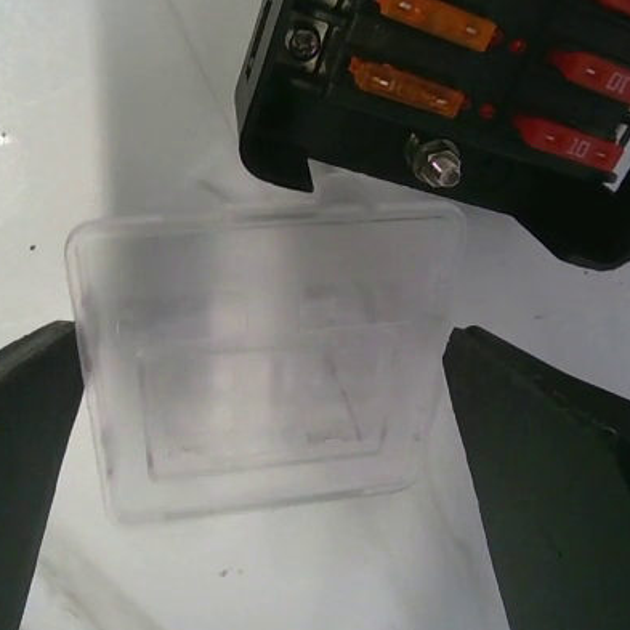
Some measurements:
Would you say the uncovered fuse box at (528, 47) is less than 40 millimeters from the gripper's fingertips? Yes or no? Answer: No
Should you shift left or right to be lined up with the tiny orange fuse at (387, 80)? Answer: right
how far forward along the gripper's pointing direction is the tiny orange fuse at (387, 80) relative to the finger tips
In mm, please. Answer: 8
